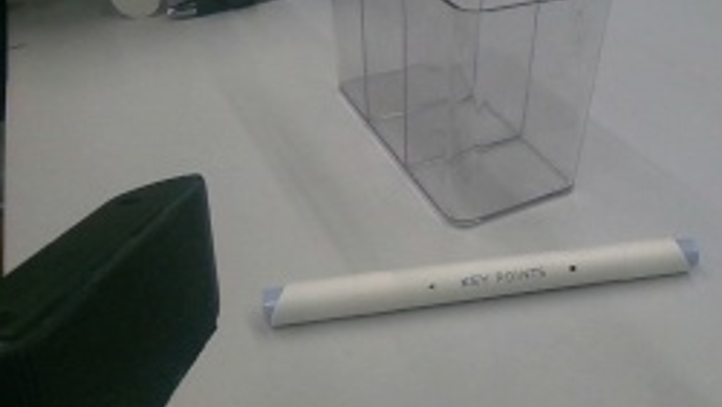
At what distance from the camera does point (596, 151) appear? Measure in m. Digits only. 0.269
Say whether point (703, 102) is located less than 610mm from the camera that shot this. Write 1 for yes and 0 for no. 1
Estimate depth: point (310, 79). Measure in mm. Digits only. 329
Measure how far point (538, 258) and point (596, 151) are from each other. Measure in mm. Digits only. 89
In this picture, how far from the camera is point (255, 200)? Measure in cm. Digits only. 25.3
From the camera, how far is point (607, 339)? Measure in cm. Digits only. 19.1
